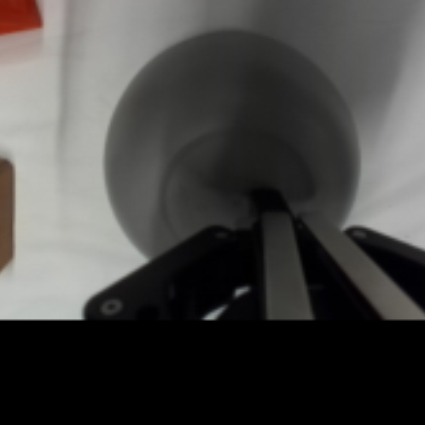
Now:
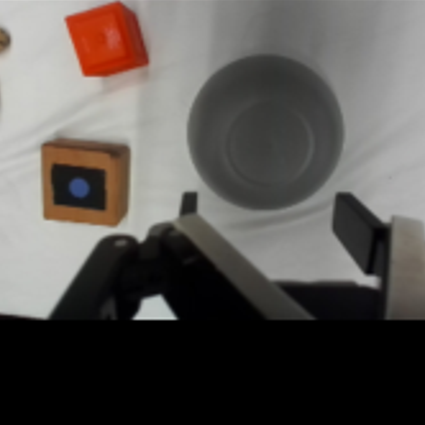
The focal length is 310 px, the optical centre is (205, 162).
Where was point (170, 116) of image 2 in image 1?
[80, 119]
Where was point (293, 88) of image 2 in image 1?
[290, 104]
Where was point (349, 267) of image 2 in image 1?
hidden
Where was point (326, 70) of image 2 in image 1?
[341, 71]
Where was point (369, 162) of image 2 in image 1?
[381, 214]
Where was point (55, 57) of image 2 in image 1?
out of view
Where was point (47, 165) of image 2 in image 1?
out of view
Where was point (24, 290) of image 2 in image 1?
out of view
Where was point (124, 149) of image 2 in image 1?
out of view
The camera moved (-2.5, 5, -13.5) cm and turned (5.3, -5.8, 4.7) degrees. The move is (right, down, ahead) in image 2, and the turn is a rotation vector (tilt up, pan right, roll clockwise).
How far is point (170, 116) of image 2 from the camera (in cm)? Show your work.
Same point in image 1: (80, 119)
Lens distortion: small
With the camera's turn undone = (80, 119) rotated by (-5.3, 5.8, -4.7) degrees = (114, 158)
Shift in x = 114 - 170 = -56 px
Pixels from centre = 114 - 205 = -91 px
Depth = (focal length × move right - pixels from centre × move ahead) / shift = (310 × (-2.5) - (-91) × (-13.5)) / (-56) = (-775 - 1228.5) / (-56) = -2003.5 / (-56) = 35.8 cm
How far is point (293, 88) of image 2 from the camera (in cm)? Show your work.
Same point in image 1: (290, 104)
Lens distortion: small
With the camera's turn undone = (290, 104) rotated by (-5.3, 5.8, -4.7) degrees = (319, 124)
Shift in y = 124 - 88 = 36 px
Pixels from centre = 124 - 162 = -38 px
Depth = (focal length × move down - pixels from centre × move ahead) / shift = (310 × 5 - (-38) × (-13.5)) / 36 = (1550 - 513) / 36 = 1037 / 36 = 28.8 cm
